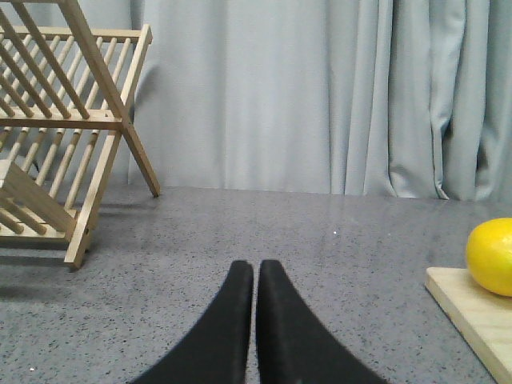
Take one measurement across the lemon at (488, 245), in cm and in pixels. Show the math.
Physical span ≈ 5.7 cm
Edges: (488, 221), (488, 290)
Span in the image = 290 - 221 = 69 px
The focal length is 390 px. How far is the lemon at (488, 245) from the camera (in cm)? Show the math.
Distance = focal length × physical span / span in the image = 390 × 5.7 / 69 = 32.2 cm
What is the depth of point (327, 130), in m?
0.701
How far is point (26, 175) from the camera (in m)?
0.318
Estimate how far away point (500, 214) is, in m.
0.625
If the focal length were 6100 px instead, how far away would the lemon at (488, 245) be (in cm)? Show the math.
Distance = focal length × physical span / span in the image = 6100 × 5.7 / 69 = 503.9 cm
